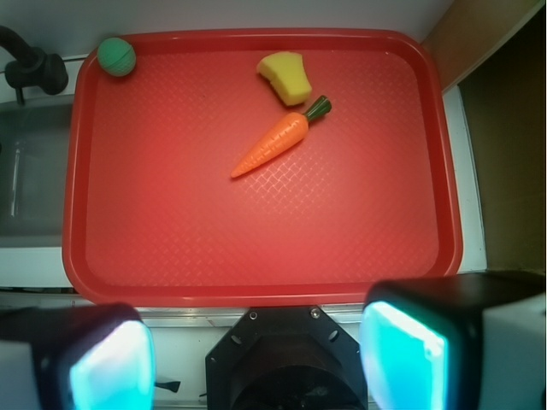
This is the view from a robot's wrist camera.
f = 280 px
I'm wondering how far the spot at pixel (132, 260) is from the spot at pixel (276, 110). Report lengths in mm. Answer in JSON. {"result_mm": 222}
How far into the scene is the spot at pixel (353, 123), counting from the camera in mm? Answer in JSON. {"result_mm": 312}
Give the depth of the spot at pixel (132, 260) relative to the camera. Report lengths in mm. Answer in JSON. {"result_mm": 289}
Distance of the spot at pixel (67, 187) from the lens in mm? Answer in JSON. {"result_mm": 281}
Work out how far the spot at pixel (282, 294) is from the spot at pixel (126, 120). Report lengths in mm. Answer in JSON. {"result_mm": 250}
